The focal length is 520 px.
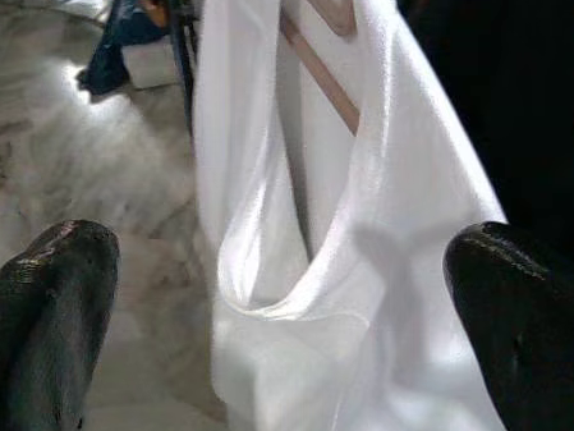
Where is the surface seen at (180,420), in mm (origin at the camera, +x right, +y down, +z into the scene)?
(-185, 356, 889)

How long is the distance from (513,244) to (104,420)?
94.4cm

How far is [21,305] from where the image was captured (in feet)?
0.211

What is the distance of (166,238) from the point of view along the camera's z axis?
3.897ft

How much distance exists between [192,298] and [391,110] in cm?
92.1

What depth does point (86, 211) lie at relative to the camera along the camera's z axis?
1.268 m

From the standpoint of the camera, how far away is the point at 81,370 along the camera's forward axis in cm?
8.1

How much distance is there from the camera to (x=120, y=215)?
1254mm

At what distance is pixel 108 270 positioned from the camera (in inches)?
3.47

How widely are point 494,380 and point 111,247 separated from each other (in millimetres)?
70

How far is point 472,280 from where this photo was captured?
0.095 m

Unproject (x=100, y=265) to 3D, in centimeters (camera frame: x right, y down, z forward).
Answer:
(-3.1, 0.8, 8.3)

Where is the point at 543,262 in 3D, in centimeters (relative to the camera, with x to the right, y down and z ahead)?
(3.8, 0.7, 8.0)

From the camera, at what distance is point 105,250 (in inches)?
3.45

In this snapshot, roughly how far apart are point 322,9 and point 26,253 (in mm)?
234

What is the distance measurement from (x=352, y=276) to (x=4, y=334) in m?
0.185

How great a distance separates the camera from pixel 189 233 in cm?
120.1
